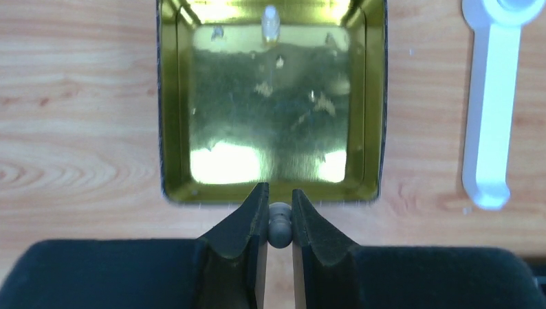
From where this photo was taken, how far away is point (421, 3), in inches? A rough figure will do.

11in

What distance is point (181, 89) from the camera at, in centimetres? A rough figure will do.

26cm

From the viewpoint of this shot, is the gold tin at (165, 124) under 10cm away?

nope

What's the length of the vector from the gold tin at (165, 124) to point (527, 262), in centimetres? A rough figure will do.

36cm

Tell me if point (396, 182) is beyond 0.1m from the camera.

yep

